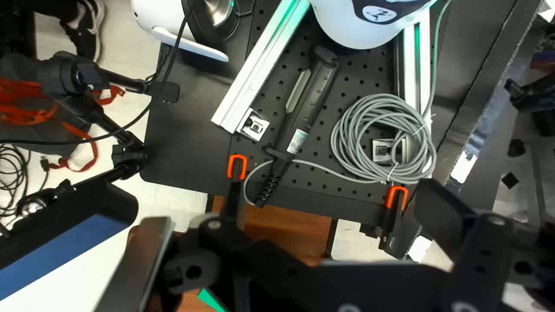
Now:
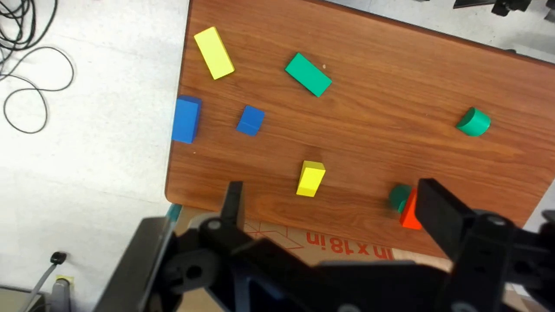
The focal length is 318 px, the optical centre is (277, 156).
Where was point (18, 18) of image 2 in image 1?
[12, 189]
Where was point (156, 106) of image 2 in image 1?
hidden
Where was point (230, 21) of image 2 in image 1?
hidden
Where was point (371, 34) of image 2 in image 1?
hidden
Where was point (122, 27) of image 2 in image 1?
hidden
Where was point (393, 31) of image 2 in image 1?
hidden
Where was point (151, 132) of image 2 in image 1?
hidden
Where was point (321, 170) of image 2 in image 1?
out of view
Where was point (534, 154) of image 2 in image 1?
out of view
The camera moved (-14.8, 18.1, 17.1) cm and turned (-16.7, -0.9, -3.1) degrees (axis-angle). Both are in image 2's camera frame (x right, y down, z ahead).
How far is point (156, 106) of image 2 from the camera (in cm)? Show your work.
Same point in image 1: hidden, so can't triangulate
Depth by eye ≈ 119.2 cm
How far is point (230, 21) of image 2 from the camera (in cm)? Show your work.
Same point in image 1: hidden, so can't triangulate
Depth by eye ≈ 40.7 cm
